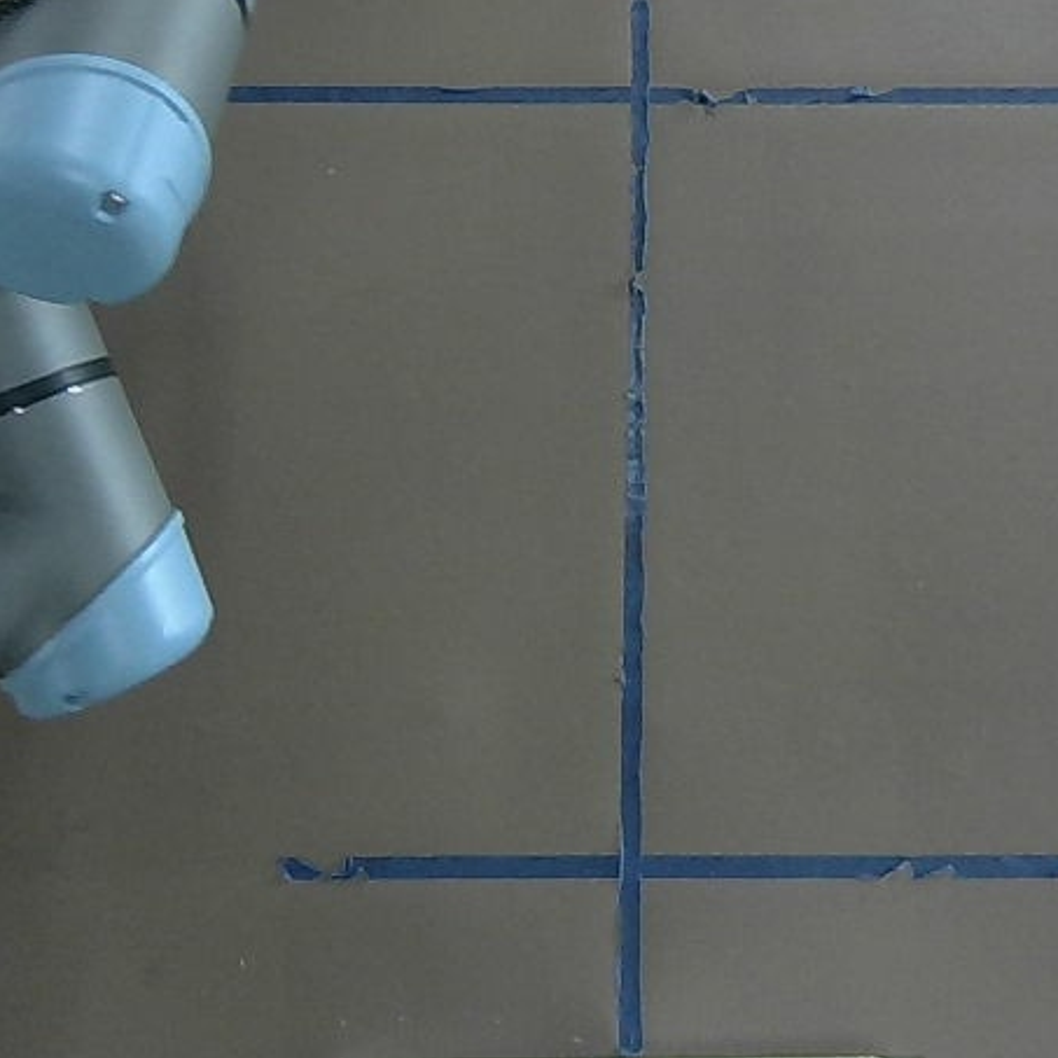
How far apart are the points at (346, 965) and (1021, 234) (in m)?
0.49
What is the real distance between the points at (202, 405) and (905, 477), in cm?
35.8
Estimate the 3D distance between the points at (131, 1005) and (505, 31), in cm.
52.1
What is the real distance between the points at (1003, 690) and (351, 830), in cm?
31.5
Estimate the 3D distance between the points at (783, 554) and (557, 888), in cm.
18.9
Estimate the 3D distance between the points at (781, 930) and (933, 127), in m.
0.42
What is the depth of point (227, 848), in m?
0.76
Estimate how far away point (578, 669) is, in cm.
78.9
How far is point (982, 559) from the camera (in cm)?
80.9
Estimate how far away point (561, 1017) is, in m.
0.73
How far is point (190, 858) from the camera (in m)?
0.76
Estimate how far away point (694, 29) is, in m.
0.91
